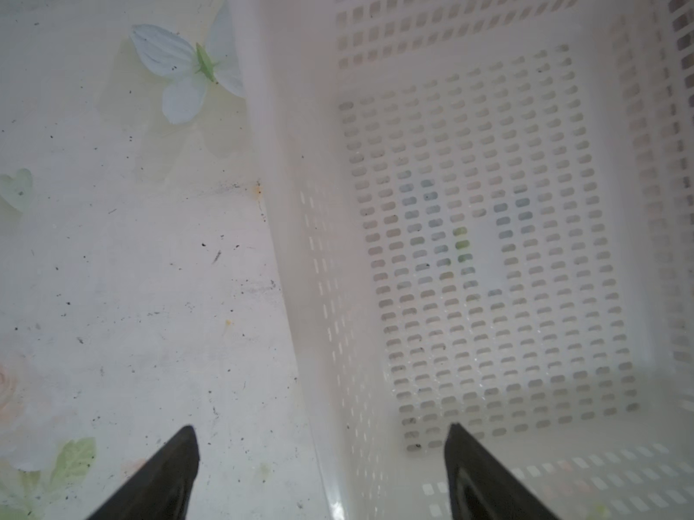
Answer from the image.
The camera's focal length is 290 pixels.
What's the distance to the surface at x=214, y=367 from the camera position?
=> approximately 22.3cm
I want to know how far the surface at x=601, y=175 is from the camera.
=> approximately 23.4cm
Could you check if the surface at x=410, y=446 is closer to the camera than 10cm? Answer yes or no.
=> no
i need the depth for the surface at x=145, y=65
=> approximately 23.0cm
